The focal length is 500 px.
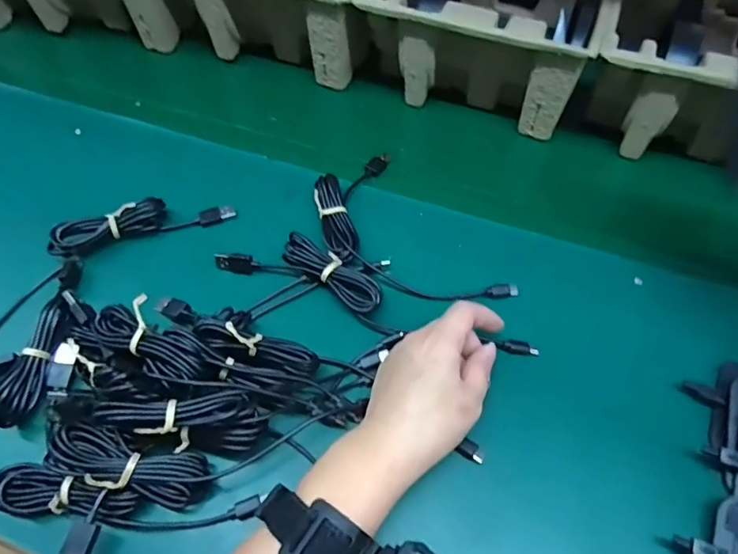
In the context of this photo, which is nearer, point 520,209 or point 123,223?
point 123,223

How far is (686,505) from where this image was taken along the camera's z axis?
0.308 meters

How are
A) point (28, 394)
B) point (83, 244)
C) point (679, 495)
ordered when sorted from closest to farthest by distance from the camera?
1. point (679, 495)
2. point (28, 394)
3. point (83, 244)

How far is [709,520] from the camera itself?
29.9 centimetres

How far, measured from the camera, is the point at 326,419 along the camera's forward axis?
32.7 centimetres

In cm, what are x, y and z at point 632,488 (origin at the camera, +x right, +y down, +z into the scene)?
(17.6, 14.1, 32.3)

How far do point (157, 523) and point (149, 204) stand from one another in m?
0.248

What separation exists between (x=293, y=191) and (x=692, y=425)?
0.381 m

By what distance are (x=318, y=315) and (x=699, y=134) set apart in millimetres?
399

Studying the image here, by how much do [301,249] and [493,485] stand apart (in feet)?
0.721

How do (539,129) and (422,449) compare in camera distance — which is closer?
(422,449)

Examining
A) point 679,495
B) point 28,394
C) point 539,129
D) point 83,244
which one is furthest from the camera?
point 539,129

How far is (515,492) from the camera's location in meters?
0.323

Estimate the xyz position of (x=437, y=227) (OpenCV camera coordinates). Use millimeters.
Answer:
(60, -44, 436)

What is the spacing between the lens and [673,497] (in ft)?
1.030

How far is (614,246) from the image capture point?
46.4cm

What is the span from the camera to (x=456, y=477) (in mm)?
322

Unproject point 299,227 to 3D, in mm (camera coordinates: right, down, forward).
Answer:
(-67, -48, 486)

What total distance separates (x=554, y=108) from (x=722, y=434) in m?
0.308

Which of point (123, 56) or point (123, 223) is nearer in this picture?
point (123, 223)

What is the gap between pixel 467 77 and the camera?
0.514m

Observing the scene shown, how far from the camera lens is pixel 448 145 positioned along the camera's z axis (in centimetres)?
52.7

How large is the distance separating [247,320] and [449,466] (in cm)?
17.6
